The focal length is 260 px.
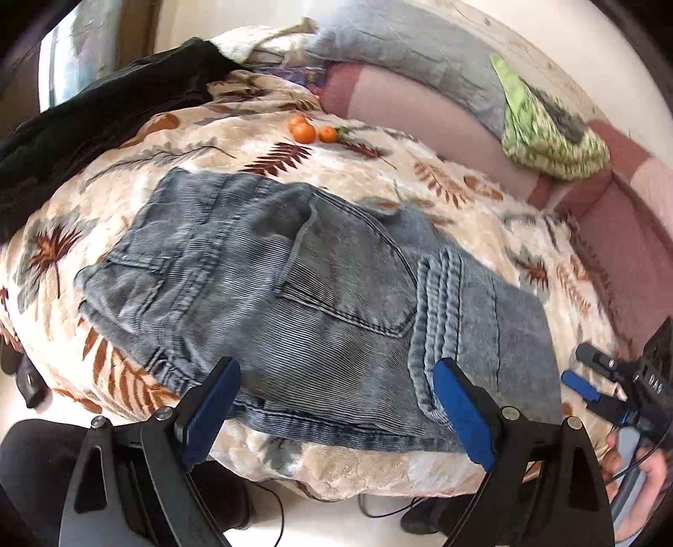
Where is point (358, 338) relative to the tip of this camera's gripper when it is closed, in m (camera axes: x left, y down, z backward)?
(-0.015, -0.002, -0.038)

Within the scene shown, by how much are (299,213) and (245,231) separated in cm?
4.9

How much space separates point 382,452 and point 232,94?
0.73 meters

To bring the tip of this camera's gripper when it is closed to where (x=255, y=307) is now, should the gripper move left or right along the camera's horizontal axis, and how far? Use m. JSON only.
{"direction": "left", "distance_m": 0.046}

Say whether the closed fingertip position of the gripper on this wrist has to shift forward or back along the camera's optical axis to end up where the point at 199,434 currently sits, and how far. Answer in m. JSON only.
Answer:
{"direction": "back", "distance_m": 0.065}

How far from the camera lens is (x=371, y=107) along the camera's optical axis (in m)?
0.57

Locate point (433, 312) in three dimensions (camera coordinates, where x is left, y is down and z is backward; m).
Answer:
(-0.081, 0.020, -0.204)

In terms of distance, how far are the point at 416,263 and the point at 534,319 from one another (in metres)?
0.18

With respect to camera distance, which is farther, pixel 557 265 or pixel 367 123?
pixel 367 123

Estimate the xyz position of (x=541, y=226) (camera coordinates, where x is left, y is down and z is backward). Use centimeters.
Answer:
(-56.2, -17.2, -52.3)

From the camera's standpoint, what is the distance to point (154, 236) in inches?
6.10

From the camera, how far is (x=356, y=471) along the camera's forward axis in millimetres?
147

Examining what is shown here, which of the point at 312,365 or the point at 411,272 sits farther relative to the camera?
the point at 411,272

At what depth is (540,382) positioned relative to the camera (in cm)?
19.7

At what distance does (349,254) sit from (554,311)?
357mm

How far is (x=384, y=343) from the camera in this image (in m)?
0.18

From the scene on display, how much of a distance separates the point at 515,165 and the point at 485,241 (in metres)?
0.50

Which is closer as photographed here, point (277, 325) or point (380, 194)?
point (277, 325)

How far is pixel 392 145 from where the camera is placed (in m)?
0.49

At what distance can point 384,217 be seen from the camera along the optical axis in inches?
10.39

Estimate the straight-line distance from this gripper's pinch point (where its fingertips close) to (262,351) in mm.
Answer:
39

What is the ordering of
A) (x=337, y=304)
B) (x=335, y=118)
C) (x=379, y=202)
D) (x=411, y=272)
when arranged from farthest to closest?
(x=335, y=118) > (x=379, y=202) > (x=411, y=272) > (x=337, y=304)

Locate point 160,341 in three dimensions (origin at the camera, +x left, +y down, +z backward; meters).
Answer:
(0.096, 0.029, -0.116)

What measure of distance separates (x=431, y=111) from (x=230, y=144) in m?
0.55

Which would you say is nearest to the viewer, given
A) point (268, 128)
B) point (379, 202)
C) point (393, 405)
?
point (393, 405)

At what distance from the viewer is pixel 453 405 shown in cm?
8.6

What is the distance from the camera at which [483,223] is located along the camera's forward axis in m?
0.36
